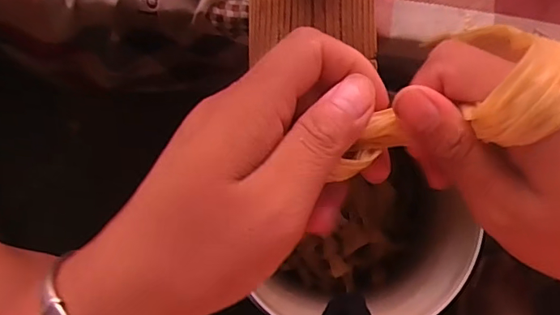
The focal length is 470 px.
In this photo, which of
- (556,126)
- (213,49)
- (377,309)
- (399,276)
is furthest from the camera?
(399,276)

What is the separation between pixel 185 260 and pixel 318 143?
0.059 m

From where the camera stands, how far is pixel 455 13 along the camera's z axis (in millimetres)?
350

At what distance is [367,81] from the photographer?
0.177m

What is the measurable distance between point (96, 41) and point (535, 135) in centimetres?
35.6

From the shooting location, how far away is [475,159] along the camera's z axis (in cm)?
17.5

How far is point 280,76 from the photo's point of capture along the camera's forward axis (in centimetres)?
16.8

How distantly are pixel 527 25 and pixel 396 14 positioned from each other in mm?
96

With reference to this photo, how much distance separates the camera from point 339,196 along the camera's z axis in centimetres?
20.0

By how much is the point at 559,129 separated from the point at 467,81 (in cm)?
3.4

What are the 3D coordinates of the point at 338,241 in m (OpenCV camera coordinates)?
(0.070, 0.100, 0.568)

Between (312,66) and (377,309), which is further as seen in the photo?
(377,309)

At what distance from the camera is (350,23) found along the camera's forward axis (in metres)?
0.315

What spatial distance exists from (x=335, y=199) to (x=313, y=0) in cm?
17.2

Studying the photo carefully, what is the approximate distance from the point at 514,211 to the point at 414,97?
0.056m

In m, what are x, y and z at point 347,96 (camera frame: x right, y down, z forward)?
(0.025, -0.023, 0.173)

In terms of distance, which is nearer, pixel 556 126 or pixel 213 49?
pixel 556 126

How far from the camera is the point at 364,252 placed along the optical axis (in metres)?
0.618

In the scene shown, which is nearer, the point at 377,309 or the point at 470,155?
the point at 470,155

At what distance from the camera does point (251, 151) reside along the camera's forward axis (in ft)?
0.522

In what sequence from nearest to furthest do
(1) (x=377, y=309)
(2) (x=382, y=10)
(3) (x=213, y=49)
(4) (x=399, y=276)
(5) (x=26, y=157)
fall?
(2) (x=382, y=10), (3) (x=213, y=49), (1) (x=377, y=309), (4) (x=399, y=276), (5) (x=26, y=157)

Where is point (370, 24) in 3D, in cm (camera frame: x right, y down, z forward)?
(6.2, -9.0, 31.5)

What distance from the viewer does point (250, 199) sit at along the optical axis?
0.155 m
